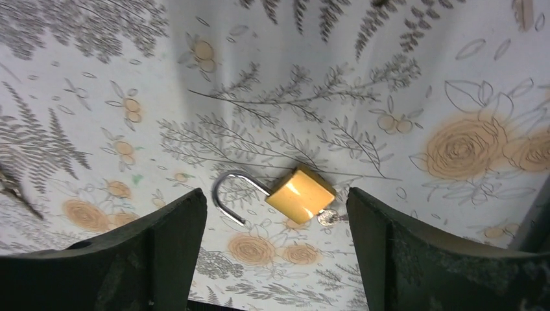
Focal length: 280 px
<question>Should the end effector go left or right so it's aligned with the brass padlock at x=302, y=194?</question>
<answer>Right</answer>
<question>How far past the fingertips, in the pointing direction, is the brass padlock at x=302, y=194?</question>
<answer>15 millimetres</answer>
